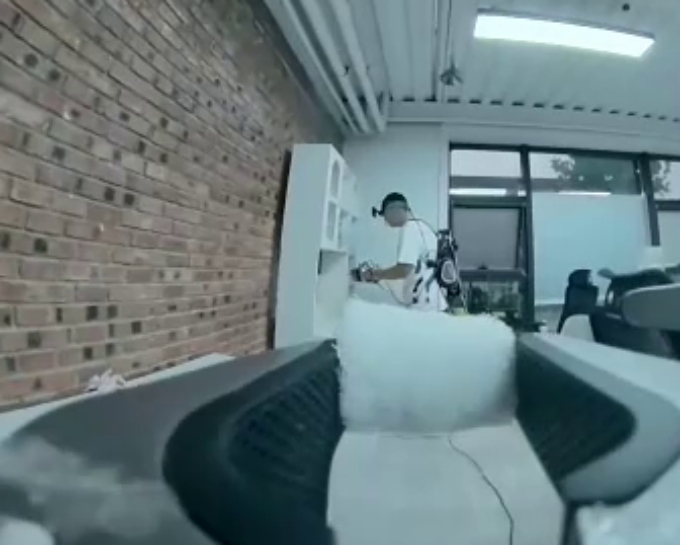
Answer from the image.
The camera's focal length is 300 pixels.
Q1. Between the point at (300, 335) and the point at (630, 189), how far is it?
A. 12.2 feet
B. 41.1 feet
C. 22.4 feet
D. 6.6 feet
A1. A. 12.2 feet

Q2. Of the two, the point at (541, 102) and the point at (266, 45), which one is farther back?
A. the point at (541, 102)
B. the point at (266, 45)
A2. A. the point at (541, 102)

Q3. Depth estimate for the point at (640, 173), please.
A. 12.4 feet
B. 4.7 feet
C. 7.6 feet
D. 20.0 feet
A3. C. 7.6 feet

